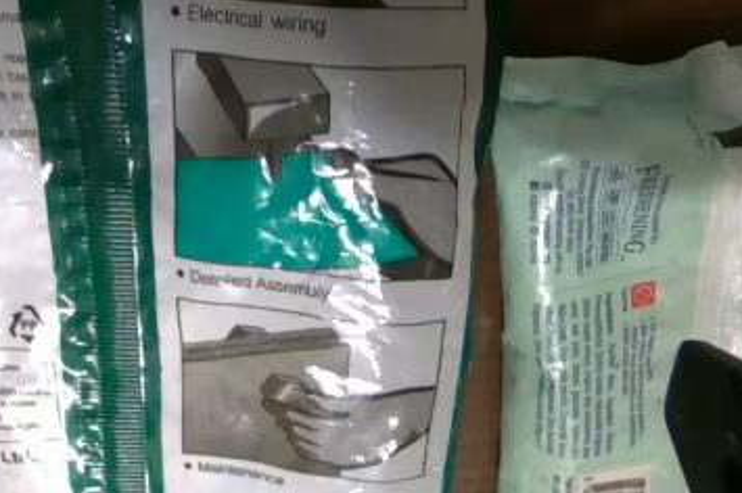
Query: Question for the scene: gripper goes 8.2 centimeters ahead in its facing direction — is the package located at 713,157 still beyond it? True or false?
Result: False.
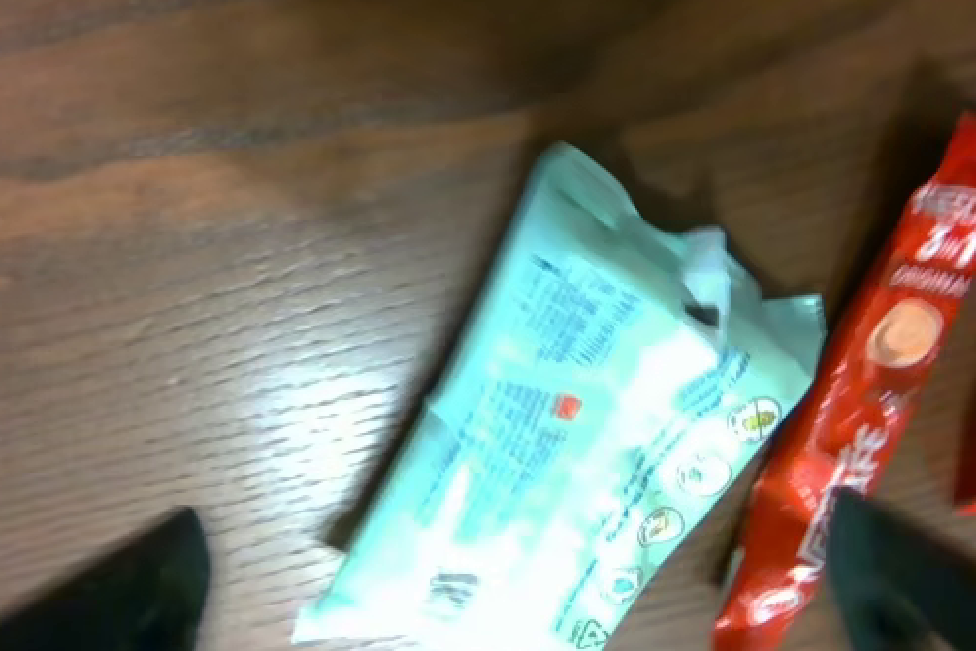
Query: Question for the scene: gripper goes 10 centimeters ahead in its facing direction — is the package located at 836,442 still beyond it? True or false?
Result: False.
